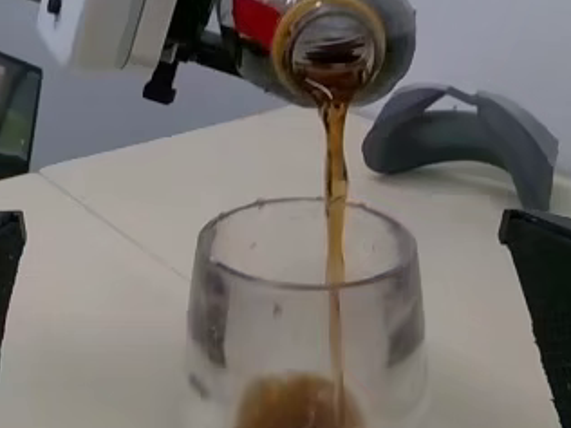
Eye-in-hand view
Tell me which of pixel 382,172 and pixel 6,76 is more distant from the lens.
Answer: pixel 6,76
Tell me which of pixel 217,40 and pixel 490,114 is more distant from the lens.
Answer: pixel 490,114
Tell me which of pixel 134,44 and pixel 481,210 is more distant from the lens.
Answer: pixel 481,210
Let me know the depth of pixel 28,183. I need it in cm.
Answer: 65.9
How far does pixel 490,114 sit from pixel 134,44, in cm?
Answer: 43.6
